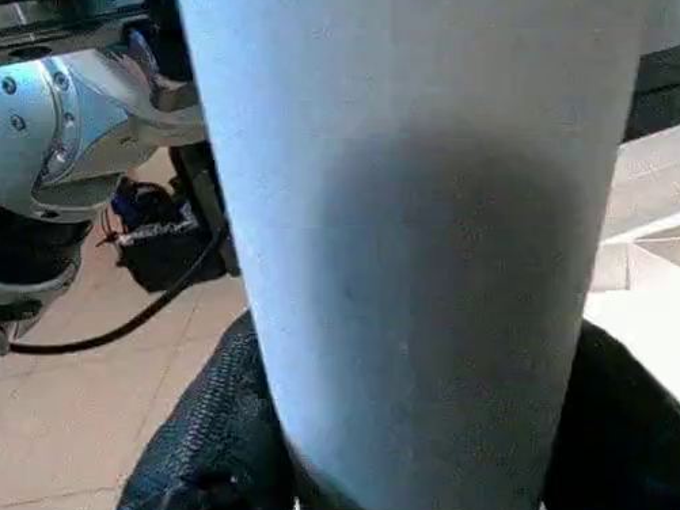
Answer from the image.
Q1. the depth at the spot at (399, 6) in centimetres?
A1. 4.0

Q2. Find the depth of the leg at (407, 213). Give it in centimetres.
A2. 4.7

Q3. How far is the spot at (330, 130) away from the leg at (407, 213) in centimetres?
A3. 1.0

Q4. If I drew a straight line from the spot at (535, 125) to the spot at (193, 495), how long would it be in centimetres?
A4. 5.4

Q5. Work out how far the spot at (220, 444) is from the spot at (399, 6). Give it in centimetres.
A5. 5.5

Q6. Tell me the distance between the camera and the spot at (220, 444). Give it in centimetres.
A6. 6.8

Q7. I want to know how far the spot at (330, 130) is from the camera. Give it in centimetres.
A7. 4.5

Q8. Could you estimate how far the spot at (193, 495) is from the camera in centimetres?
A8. 6.2

